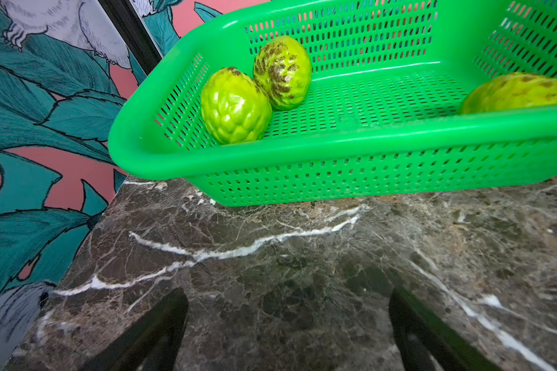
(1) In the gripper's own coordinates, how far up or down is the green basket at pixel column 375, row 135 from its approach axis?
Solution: up by 5.8 cm
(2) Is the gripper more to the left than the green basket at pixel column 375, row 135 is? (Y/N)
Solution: Y
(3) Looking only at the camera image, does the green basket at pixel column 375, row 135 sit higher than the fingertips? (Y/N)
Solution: Y
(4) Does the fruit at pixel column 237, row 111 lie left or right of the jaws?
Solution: left
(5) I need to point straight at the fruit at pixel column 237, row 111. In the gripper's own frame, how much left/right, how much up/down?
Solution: left by 4.6 cm / up by 5.4 cm
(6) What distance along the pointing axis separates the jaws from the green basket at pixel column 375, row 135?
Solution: about 4.5 cm
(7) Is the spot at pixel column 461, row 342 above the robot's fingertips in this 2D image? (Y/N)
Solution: N
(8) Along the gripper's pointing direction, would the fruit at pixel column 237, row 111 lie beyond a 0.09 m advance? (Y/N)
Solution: Y
